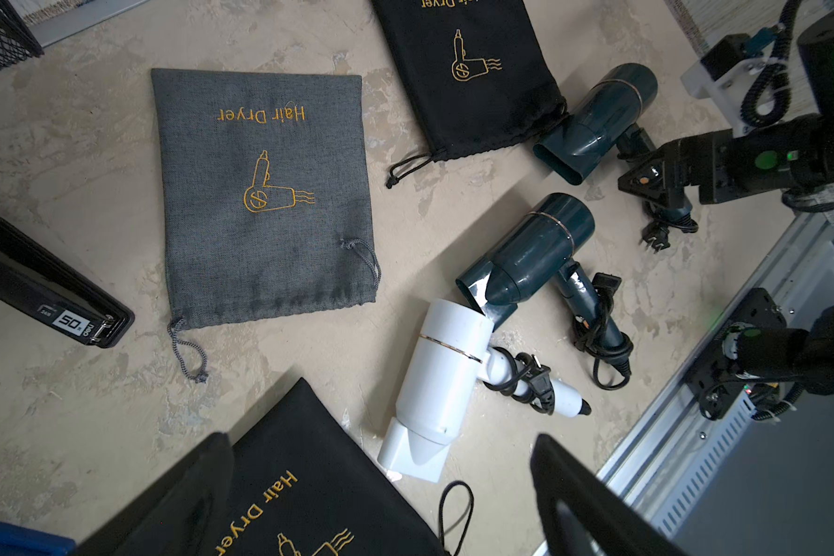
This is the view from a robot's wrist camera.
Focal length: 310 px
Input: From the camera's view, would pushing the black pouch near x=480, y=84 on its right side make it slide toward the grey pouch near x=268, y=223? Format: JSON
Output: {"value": "yes"}
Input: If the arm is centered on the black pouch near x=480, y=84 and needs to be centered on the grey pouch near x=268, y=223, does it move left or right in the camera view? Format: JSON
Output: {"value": "left"}
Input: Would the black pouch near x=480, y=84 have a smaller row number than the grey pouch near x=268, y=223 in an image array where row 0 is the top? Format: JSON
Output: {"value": "yes"}
